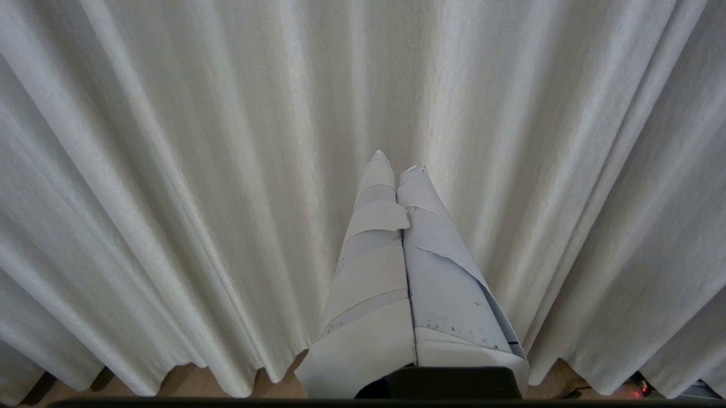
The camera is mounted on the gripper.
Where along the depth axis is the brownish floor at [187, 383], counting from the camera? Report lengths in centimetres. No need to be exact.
117 cm.

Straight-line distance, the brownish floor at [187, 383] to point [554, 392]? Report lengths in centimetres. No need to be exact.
114 cm.

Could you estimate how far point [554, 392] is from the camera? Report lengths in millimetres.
1107 mm.

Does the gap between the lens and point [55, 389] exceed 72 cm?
Yes.

